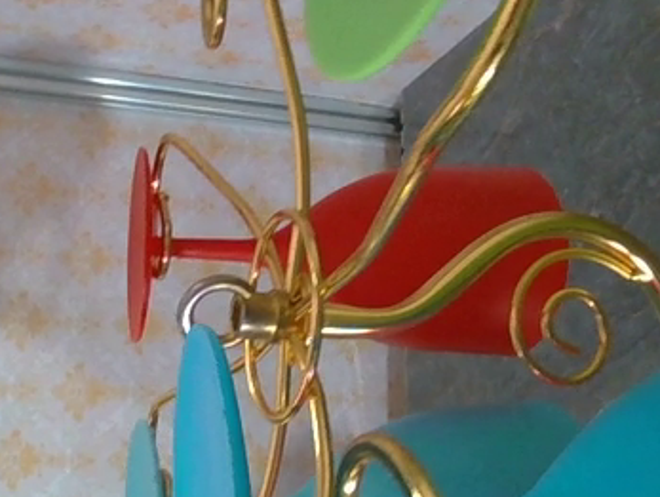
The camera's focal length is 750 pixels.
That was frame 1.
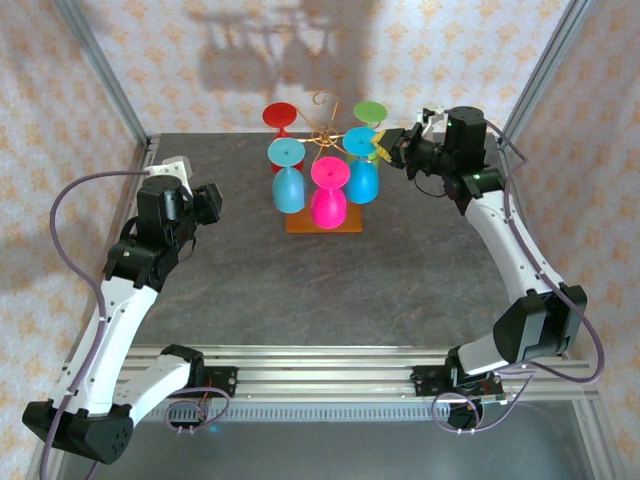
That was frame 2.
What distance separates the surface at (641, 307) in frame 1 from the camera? 51.3 centimetres.
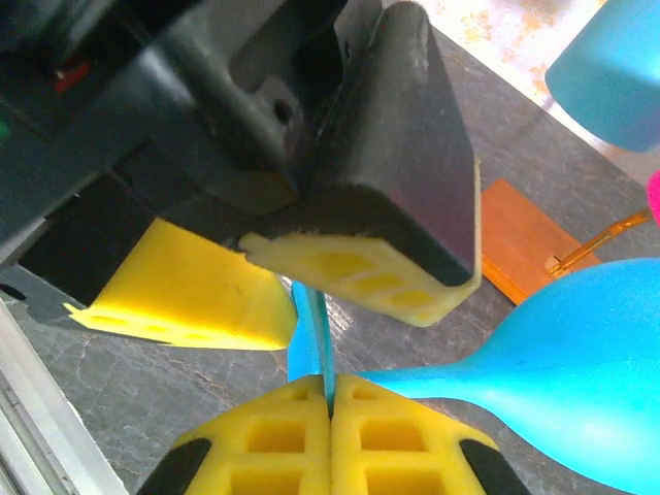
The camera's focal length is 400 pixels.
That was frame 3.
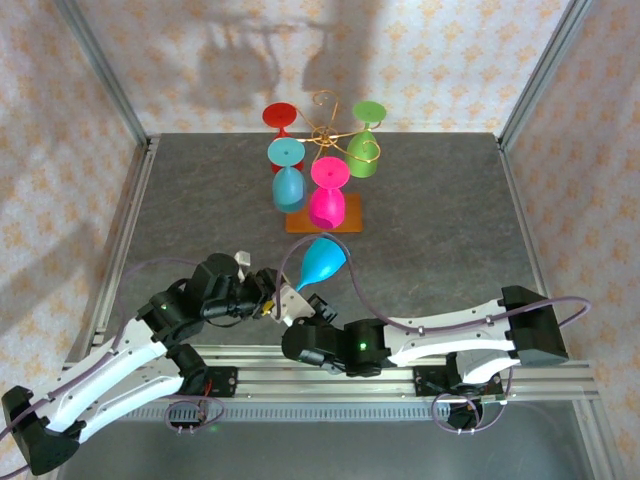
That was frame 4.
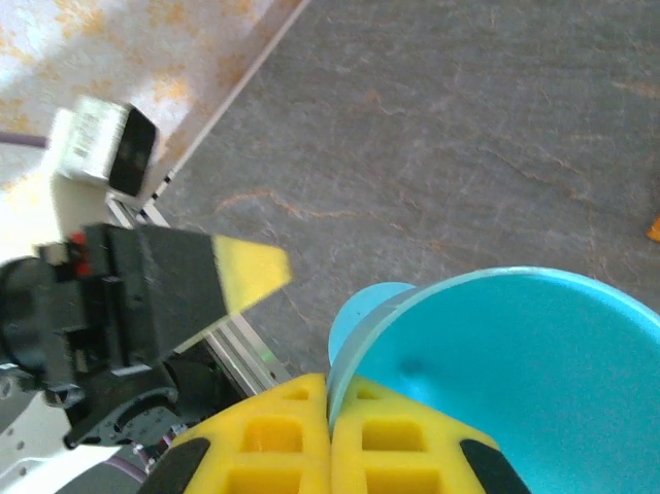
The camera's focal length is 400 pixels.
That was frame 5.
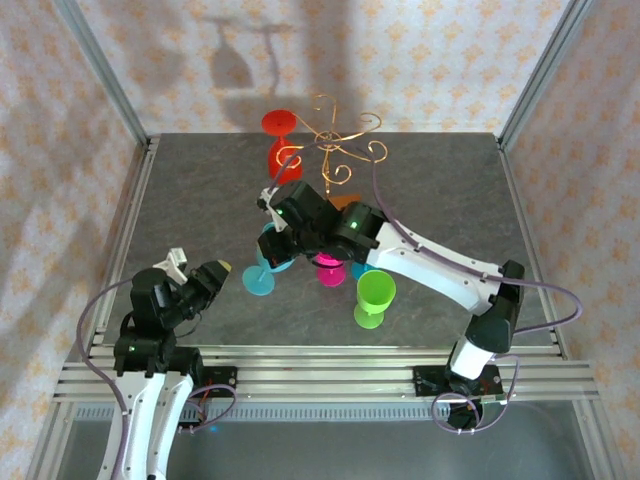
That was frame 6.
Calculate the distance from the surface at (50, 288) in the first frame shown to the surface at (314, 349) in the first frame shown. 64.6 centimetres.
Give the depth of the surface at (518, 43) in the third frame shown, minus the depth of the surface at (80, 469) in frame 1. -11.7 centimetres.
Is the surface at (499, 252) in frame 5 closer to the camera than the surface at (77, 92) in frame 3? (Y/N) N.
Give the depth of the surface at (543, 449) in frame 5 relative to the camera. 11.4 centimetres.
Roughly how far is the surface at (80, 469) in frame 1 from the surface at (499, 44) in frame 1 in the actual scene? 74.1 centimetres.
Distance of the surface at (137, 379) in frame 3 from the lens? 24.7 centimetres.
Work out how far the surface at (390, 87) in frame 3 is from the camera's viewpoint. 5.8 centimetres.
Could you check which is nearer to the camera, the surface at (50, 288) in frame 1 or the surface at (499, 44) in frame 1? The surface at (499, 44) in frame 1.
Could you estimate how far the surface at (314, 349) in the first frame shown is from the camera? 18.7 centimetres.
